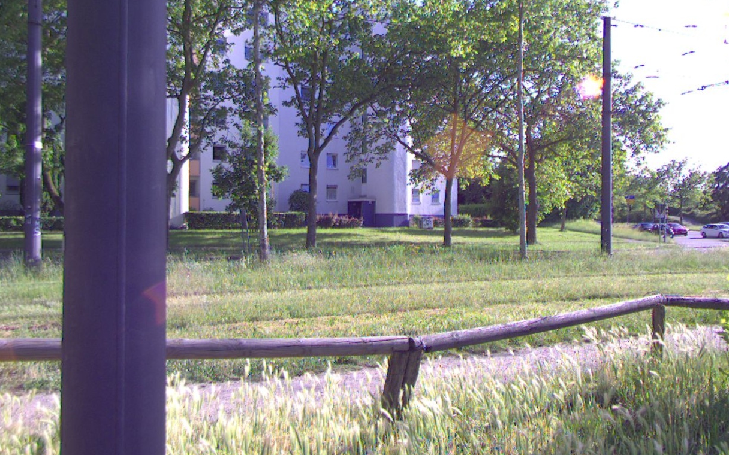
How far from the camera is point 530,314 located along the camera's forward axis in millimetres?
7516

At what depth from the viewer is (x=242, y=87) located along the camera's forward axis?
2591 cm

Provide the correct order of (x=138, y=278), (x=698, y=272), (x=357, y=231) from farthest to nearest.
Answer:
(x=357, y=231), (x=698, y=272), (x=138, y=278)

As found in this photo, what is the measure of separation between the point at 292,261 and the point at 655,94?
2557 centimetres

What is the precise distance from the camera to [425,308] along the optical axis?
28.4 feet

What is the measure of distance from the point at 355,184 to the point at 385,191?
4.02m

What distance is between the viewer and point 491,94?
30195mm

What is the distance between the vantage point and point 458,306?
8.66 metres

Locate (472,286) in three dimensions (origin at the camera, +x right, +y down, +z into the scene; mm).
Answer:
(1946, 1025, 10746)

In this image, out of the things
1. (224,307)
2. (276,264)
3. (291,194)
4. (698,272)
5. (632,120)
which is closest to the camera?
(224,307)

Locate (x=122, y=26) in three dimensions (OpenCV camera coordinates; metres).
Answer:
(-0.75, -0.60, 1.80)

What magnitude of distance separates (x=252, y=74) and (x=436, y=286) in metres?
7.54

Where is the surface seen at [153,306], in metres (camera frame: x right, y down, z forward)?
(-2.85, 1.03, 7.94)

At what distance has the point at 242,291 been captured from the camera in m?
10.2

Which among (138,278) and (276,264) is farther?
(276,264)

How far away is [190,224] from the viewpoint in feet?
119

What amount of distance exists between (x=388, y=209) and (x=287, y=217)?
1060cm

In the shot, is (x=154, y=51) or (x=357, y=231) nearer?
(x=154, y=51)

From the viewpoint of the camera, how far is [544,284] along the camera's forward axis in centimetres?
1134

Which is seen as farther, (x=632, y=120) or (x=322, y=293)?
(x=632, y=120)

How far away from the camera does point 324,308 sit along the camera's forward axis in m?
8.51

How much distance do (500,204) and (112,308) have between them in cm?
4385

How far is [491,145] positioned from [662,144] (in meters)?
10.4
